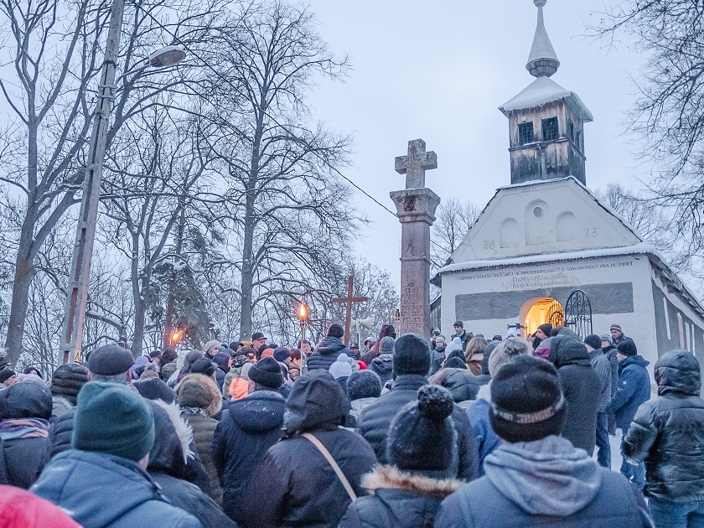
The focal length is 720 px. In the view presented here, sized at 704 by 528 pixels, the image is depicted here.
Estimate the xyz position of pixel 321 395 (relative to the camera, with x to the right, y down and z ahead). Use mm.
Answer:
(-147, 625, 3432)

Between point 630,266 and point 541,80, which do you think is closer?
point 630,266

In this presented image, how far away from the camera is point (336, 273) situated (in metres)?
20.0

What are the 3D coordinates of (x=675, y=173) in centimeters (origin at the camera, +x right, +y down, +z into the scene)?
(427, -120, 972)

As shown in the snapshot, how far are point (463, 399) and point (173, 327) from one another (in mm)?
17652

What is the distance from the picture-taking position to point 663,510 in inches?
186

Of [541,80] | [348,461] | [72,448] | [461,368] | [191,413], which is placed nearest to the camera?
[72,448]

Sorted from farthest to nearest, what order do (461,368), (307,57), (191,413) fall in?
(307,57) → (461,368) → (191,413)

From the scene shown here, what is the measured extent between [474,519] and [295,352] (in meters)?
8.22

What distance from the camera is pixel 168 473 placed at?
10.3 feet

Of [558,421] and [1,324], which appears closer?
[558,421]

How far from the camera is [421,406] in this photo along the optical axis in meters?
2.67

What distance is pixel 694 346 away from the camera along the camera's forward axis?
104 ft

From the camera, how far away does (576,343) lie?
6.05 meters

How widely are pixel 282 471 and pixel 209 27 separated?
13.3 metres

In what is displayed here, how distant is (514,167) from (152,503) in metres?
27.3

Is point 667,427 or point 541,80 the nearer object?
point 667,427

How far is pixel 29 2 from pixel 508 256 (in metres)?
17.2

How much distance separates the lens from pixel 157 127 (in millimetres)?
16757

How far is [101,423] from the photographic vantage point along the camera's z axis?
7.09ft

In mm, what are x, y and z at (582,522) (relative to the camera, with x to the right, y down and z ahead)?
(653, 735, 2082)

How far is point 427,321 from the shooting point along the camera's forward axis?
12339 millimetres

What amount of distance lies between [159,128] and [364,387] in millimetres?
13678
